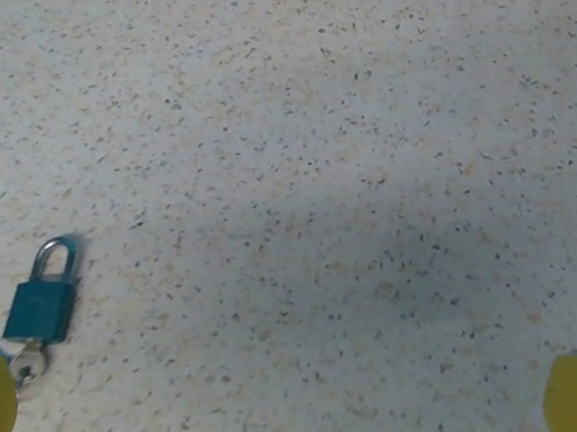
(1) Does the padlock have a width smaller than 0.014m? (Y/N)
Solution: N.
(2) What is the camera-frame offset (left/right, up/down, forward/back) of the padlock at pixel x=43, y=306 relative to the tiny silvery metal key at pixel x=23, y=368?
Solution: Right by 0.006m, then up by 0.024m, then forward by 0.005m.
